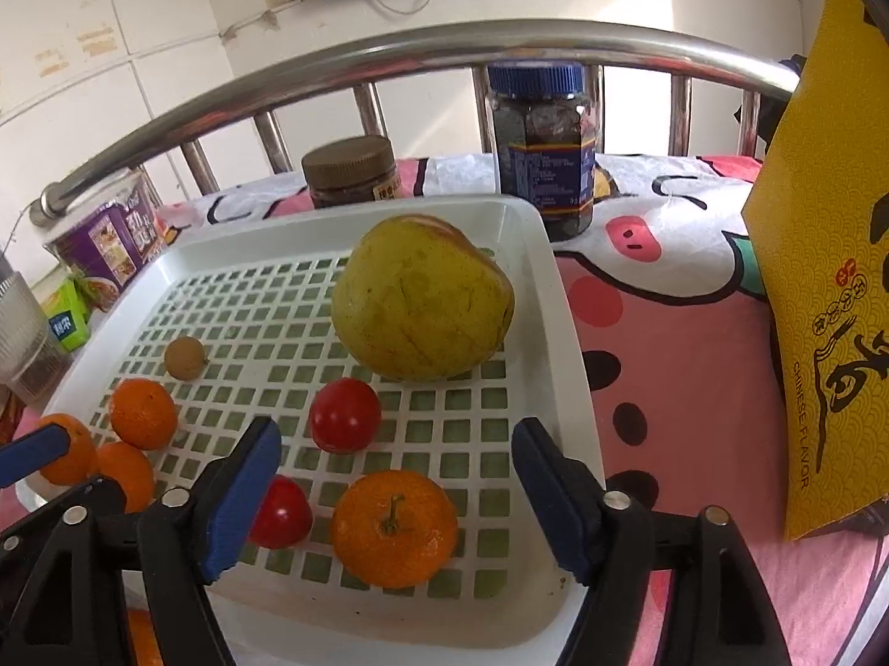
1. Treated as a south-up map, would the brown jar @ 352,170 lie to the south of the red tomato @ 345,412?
yes
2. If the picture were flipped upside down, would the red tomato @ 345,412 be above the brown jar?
yes
